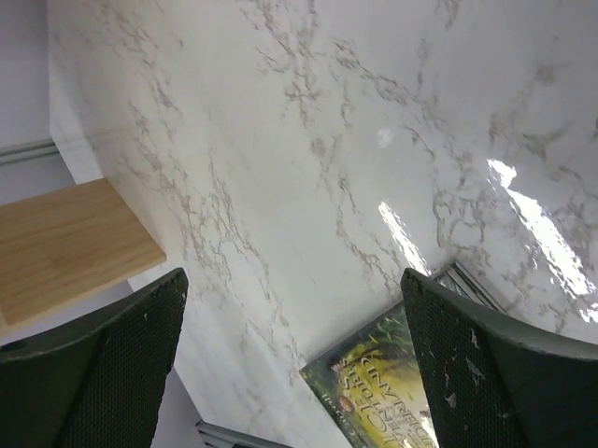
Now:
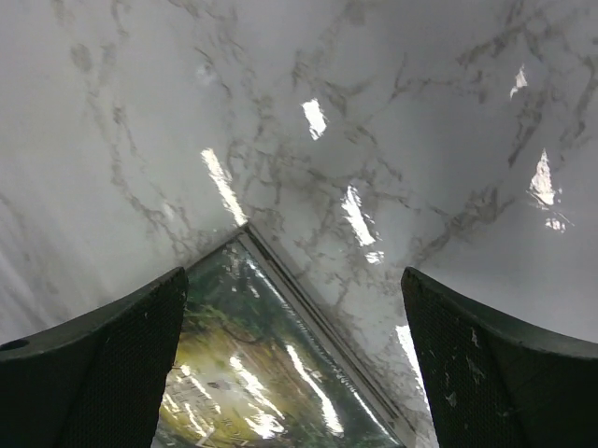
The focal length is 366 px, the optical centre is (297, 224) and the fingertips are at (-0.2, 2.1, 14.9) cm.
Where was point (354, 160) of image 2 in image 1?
[559, 196]
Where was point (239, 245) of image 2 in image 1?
[449, 280]
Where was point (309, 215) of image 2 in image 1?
[516, 250]
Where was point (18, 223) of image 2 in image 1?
[264, 270]
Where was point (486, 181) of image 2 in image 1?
out of view
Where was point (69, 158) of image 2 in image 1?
[305, 219]
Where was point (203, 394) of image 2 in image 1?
[416, 422]
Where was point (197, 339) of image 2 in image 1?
[409, 366]
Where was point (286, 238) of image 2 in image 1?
[493, 272]
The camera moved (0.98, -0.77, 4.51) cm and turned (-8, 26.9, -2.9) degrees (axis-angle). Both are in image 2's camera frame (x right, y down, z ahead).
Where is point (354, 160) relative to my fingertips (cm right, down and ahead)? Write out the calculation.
Match in image 1: (559, 196)
Lens distortion: small
Without the rotation = (559, 196) rotated by (8, -26.9, 2.9) degrees = (357, 160)
Shift in x = 357 - 354 = 3 px, too small to triangulate
Depth by eye: about 14.6 cm
Right of the camera = (x - centre x) * depth / focal length = (354 - 297) * 14.6 / 366 = 2.3 cm
Down from the camera = (y - centre y) * depth / focal length = (160 - 224) * 14.6 / 366 = -2.6 cm
Offset = (right, down, depth) - fingertips = (2.3, -2.6, 14.6) - (-0.2, 2.1, 14.9) = (2.5, -4.7, -0.3) cm
Between the fingers? no
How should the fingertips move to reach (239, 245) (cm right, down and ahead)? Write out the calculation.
Match in image 1: (449, 280)
Lens distortion: small
Without the rotation = (449, 280) rotated by (8, -26.9, 2.9) degrees = (267, 228)
Shift in x = 267 - 239 = 28 px
Pixels from centre = 267 - 297 = -30 px
Depth = (focal length * move right - pixels from centre * move ahead) / shift = (366 * 0.98 - (-30) * 4.51) / 28 = (358.68 - (-135.3)) / 28 = 493.98 / 28 = 17.6 cm
Right of the camera = (x - centre x) * depth / focal length = (239 - 297) * 17.6 / 366 = -2.8 cm
Down from the camera = (y - centre y) * depth / focal length = (245 - 224) * 17.6 / 366 = 1.0 cm
Offset = (right, down, depth) - fingertips = (-2.8, 1.0, 17.6) - (-0.2, 2.1, 14.9) = (-2.6, -1.1, 2.7) cm
Between the fingers? no
